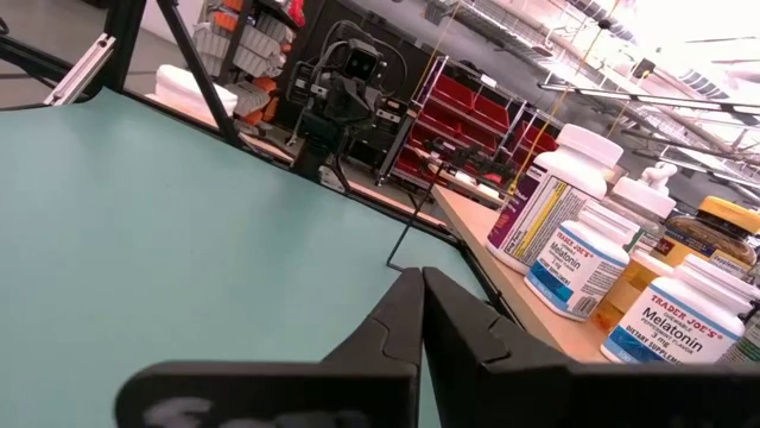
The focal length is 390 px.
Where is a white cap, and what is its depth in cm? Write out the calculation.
Position in the image: (576, 137)
Edge pixels: (561, 131), (618, 158)
Size in the image = sqrt((618 - 561)^2 + (158 - 131)^2) = 63 px
Physical size: about 5.0 cm
Distance = focal length * physical size / size in the image = 390 * 5.0 / 63 = 31.0 cm
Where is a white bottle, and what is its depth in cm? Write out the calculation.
Position in the image: (582, 262)
Edge pixels: (550, 308), (614, 214)
Size in the image = sqrt((614 - 550)^2 + (308 - 214)^2) = 114 px
Physical size: about 8.1 cm
Distance = focal length * physical size / size in the image = 390 * 8.1 / 114 = 27.7 cm
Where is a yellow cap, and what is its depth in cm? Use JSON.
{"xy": [716, 206], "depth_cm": 33.7}
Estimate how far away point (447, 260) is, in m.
0.742
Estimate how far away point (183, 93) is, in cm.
219.0
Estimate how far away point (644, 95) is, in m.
4.378
